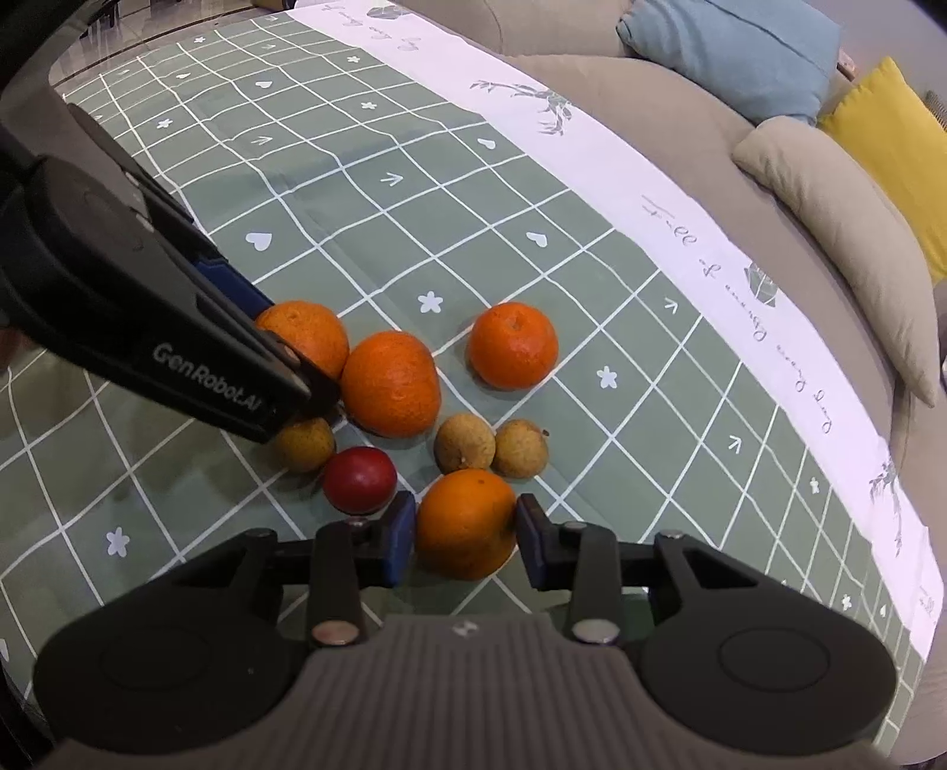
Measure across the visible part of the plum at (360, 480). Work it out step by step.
True span: about 3.0 cm
Endpoints: (325, 495), (395, 467)
Span in pixels = sqrt((395 - 325)^2 + (495 - 467)^2) = 75 px
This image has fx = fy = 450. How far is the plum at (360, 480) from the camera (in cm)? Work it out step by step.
Distance = focal length * true span / span in pixels = 450 * 3.0 / 75 = 18.0 cm
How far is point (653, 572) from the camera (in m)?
0.081
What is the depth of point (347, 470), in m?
0.165
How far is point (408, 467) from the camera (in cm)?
19.2
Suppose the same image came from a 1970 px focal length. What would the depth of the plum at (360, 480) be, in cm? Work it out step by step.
Distance = focal length * true span / span in pixels = 1970 * 3.0 / 75 = 78.8 cm
